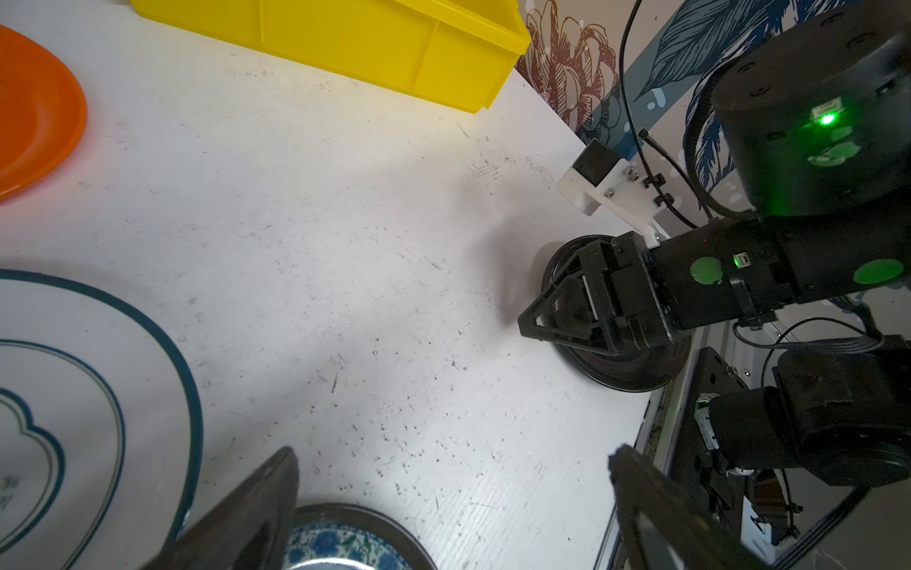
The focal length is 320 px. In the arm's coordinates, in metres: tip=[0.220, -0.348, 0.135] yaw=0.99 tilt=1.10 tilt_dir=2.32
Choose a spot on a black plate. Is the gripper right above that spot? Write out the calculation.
Black plate: at (627, 380)
Going straight down, the gripper lands at: (364, 480)
Gap right in the picture ≈ 0.230 m
Gap up in the picture ≈ 0.079 m
Picture right, in the arm's axes = (cos(yaw), sin(yaw)) = (cos(0.99), sin(0.99)) = (0.549, 0.836)
Picture up, in the arm's axes = (-sin(yaw), cos(yaw)) = (-0.836, 0.549)
Move = gap right · picture right + gap up · picture up = 0.230 · (0.549, 0.836) + 0.079 · (-0.836, 0.549) = (0.060, 0.236) m
New position = tip + move = (0.220, -0.348) + (0.060, 0.236) = (0.280, -0.112) m
Length of the move = √(0.060² + 0.236²) = 0.244 m
Lined up (within 0.02 m)? 0.244 ≥ 0.02, so no
